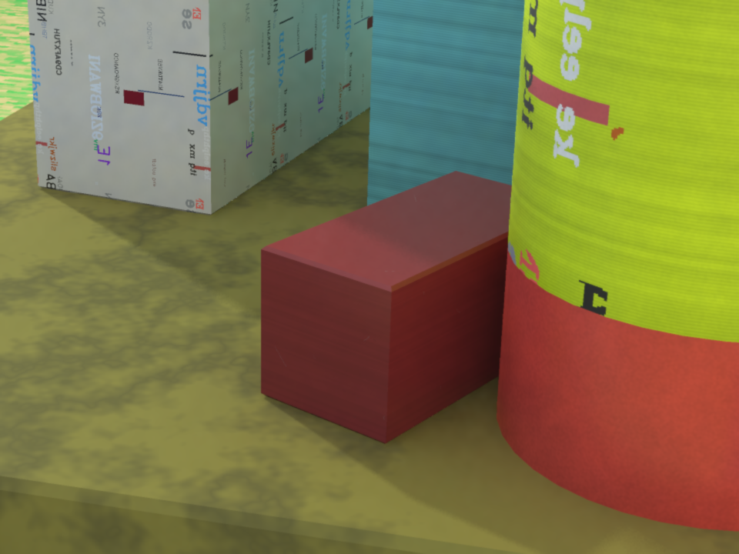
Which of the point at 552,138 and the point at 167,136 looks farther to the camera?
the point at 167,136

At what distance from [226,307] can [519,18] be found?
111 millimetres

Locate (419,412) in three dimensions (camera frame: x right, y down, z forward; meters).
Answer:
(0.011, 0.029, 0.319)

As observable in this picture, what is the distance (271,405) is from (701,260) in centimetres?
10.8

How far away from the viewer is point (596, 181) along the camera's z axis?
10.71 inches

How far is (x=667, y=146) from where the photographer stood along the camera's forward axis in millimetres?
261

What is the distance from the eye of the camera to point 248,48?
0.445 metres

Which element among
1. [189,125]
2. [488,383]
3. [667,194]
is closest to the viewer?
[667,194]

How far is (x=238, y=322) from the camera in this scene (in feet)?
1.210

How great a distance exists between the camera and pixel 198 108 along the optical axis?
0.429m

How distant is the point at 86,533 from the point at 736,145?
146 mm

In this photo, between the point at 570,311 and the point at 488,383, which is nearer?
the point at 570,311

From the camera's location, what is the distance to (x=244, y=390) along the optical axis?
1.096 feet

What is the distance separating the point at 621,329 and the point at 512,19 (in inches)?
5.63

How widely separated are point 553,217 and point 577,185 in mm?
10

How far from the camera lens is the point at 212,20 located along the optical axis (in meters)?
0.419

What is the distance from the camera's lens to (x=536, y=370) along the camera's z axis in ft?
0.976

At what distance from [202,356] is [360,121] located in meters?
0.207

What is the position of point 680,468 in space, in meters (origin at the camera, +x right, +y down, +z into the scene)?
(0.060, 0.037, 0.282)

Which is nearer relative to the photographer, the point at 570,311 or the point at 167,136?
the point at 570,311

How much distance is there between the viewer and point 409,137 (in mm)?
423

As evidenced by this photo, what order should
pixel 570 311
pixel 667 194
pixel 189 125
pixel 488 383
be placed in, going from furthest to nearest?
pixel 189 125, pixel 488 383, pixel 570 311, pixel 667 194

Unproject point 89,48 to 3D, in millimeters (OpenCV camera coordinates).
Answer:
(-83, -68, 435)
